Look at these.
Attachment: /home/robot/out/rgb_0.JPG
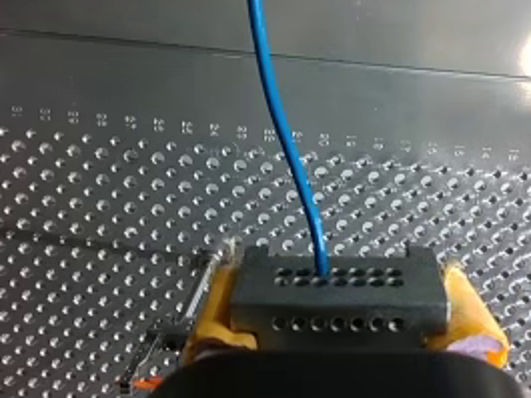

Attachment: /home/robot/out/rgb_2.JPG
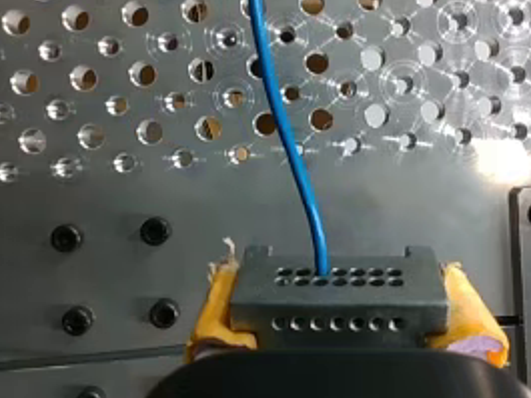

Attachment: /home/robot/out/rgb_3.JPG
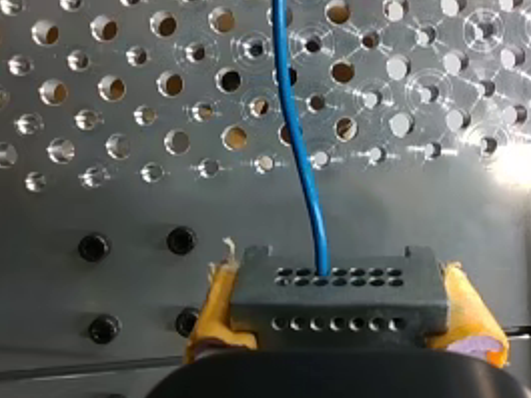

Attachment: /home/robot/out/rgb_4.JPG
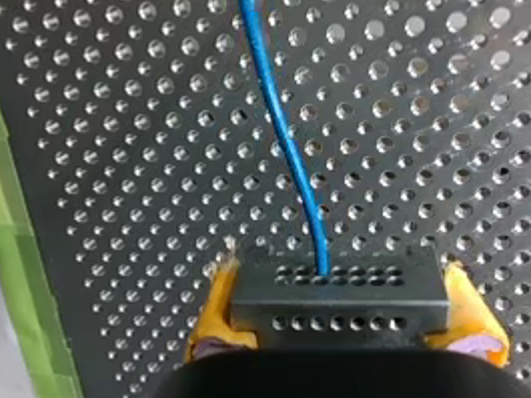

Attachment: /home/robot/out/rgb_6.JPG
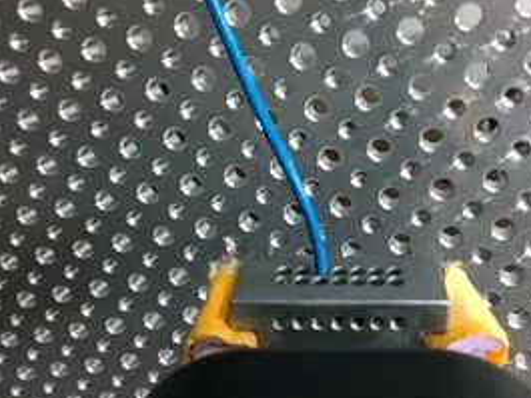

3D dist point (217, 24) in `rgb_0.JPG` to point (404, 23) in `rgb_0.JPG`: 0.127 meters
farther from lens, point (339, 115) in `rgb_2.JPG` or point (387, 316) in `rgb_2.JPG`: point (339, 115) in `rgb_2.JPG`
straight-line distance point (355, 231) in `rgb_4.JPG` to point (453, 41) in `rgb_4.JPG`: 0.119 meters
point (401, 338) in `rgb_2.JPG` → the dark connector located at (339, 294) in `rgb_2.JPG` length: 0.014 meters
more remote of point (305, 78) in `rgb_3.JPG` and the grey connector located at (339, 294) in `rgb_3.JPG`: point (305, 78) in `rgb_3.JPG`
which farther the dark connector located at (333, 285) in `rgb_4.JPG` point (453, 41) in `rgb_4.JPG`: point (453, 41) in `rgb_4.JPG`
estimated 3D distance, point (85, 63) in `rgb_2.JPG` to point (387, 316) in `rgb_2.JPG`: 0.151 meters
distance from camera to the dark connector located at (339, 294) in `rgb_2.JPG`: 0.112 meters
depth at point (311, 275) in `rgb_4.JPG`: 0.117 meters
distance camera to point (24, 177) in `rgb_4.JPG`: 0.404 meters
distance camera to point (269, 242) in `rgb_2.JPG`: 0.219 meters
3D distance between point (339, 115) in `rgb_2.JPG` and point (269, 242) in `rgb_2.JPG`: 0.053 meters
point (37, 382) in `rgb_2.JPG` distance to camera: 0.229 meters
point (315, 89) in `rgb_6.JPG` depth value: 0.225 meters
